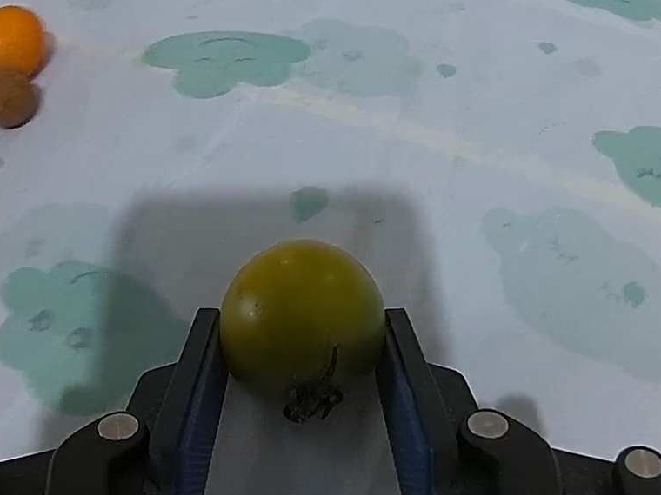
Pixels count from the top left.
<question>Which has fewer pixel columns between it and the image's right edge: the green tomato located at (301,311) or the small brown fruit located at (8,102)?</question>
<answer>the green tomato</answer>
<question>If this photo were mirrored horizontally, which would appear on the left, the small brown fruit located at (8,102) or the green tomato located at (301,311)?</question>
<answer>the green tomato</answer>
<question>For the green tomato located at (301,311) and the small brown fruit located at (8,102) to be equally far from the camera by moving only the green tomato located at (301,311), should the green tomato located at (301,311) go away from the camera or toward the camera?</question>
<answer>away from the camera</answer>
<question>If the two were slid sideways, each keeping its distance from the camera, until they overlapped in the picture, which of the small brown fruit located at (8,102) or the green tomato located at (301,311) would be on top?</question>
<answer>the green tomato</answer>
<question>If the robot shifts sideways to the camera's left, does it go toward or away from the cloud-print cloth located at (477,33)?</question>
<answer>away from</answer>
